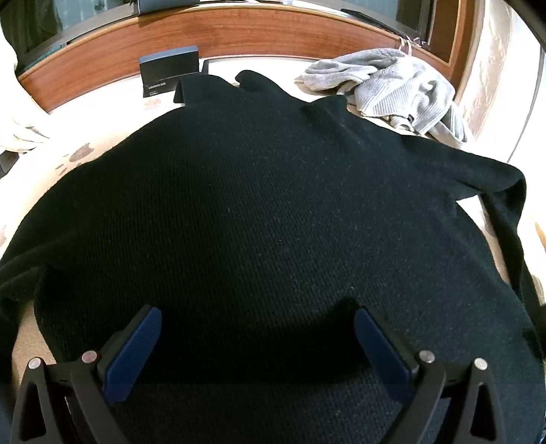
Could you estimate how far pixel (81, 271) is from the camera? The depth is 9.9 cm.
what is distance of pixel (153, 78) to the camera That's 28.0 cm.
Please compare pixel (131, 185) and pixel (201, 75) and say which is nearer to the camera. The nearer one is pixel (131, 185).
Does pixel (380, 129) lie farther from the camera than pixel (65, 242)? (Y/N) Y.
